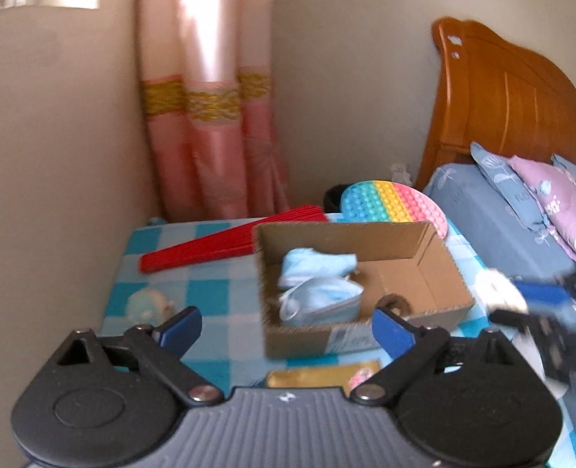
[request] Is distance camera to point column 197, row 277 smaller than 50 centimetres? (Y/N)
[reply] Y
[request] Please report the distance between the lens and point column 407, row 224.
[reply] 33.9 centimetres
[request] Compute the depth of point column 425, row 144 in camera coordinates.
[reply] 113.0 centimetres
